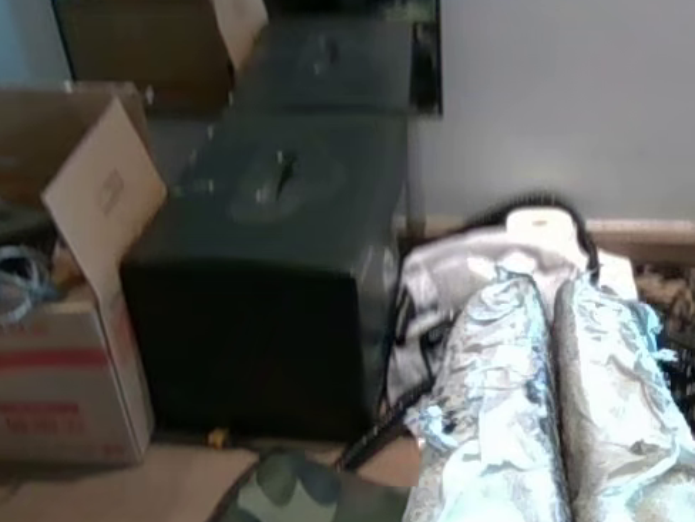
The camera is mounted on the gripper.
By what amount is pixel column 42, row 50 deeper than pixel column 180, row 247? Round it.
Around 0.3 meters, I think.

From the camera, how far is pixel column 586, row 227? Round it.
1.3 meters.

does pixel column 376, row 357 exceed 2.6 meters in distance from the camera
no

